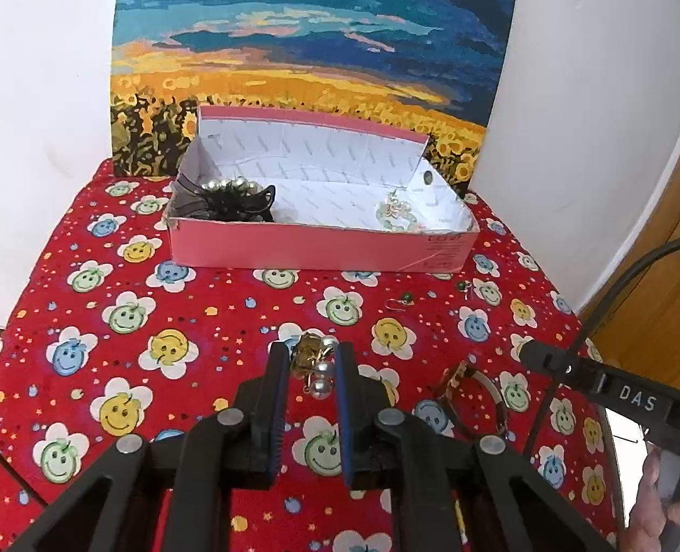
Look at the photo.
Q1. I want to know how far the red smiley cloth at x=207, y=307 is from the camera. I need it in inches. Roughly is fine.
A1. 9

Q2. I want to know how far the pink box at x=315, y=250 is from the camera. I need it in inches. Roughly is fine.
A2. 10

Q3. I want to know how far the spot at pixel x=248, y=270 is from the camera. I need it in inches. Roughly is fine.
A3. 10

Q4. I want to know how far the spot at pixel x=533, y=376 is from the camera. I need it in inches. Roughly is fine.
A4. 10

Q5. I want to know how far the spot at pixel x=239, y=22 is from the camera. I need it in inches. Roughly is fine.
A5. 10

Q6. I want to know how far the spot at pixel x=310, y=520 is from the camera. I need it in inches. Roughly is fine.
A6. 5

